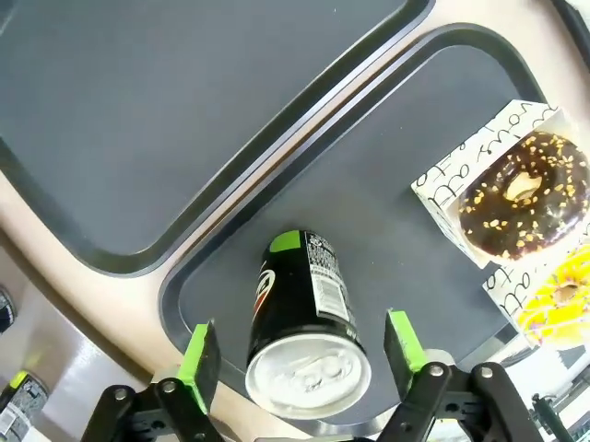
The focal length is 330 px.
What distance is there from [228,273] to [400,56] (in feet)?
0.625

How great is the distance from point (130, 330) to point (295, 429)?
198mm

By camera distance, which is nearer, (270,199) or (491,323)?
(270,199)

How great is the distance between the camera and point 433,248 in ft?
0.783

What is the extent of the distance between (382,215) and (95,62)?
0.747 ft

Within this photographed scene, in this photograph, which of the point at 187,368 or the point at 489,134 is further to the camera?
the point at 489,134

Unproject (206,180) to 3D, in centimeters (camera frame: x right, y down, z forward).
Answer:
(-6.2, -3.8, 21.0)

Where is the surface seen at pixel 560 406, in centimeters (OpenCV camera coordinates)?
(62.9, 40.8, 55.1)

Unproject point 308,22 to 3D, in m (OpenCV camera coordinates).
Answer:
(0.005, -0.132, 0.174)

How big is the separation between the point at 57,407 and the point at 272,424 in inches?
11.08

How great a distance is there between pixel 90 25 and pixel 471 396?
0.940 feet

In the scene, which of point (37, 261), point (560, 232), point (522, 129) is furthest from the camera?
point (37, 261)

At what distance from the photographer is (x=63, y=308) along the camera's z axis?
0.791 feet

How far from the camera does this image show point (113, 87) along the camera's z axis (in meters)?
0.181

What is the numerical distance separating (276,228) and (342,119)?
0.085 m

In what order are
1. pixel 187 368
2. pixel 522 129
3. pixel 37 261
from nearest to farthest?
pixel 187 368 < pixel 522 129 < pixel 37 261

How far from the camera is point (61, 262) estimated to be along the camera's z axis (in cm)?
23.1

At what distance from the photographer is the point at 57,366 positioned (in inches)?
10.74

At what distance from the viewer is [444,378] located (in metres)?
0.088

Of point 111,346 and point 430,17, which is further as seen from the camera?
point 111,346

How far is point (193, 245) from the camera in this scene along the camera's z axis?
0.750ft

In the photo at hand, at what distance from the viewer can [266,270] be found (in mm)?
186

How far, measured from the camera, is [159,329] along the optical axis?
0.258 meters
